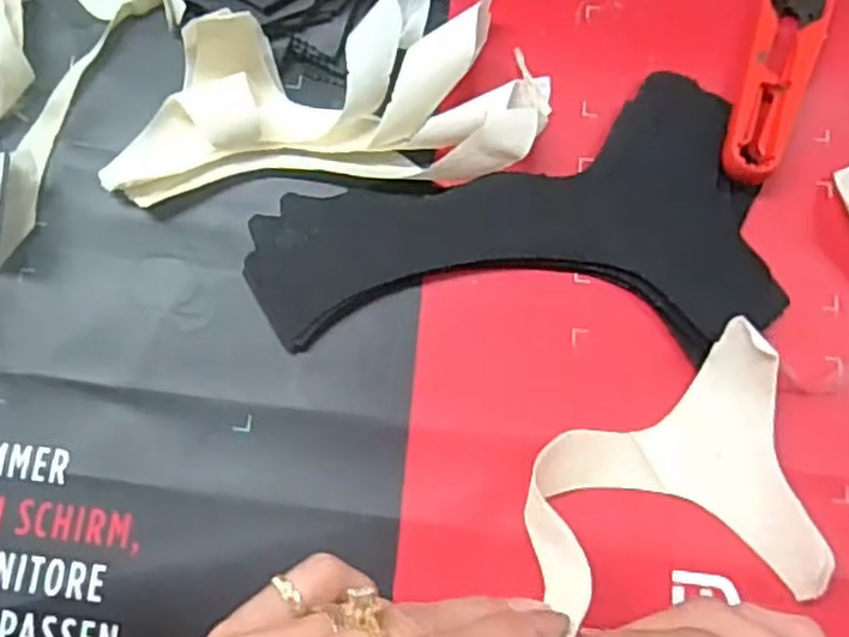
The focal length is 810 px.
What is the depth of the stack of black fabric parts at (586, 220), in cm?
31.2
